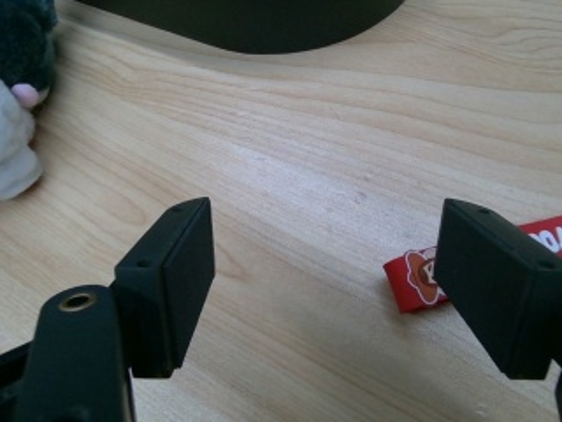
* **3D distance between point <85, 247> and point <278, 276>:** 7.9 cm.
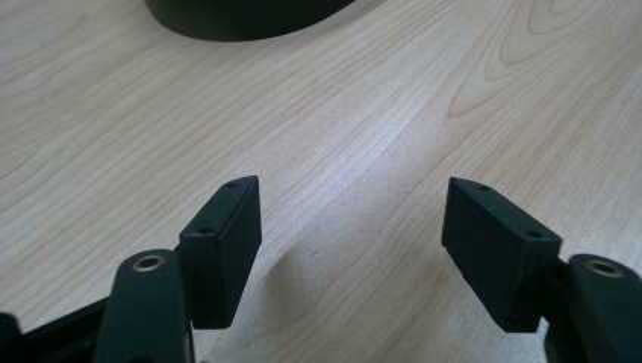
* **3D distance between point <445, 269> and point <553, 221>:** 4.4 cm.
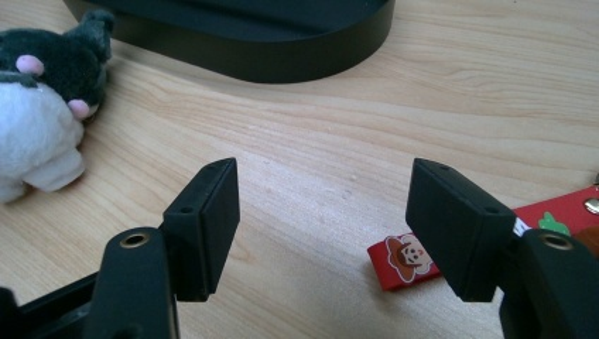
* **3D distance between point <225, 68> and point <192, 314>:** 14.5 cm.
